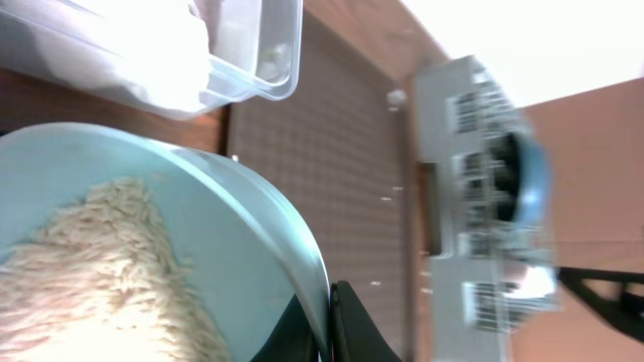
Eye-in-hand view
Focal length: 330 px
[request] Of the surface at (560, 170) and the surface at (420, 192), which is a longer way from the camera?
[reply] the surface at (560, 170)
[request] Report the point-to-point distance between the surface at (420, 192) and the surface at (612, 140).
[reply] 27.2 inches
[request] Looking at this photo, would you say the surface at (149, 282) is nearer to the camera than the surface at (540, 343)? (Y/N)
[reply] Y
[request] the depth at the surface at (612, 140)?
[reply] 33.4 inches
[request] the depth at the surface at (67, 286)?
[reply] 3.8 inches
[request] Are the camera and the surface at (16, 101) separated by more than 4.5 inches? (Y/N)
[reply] Y
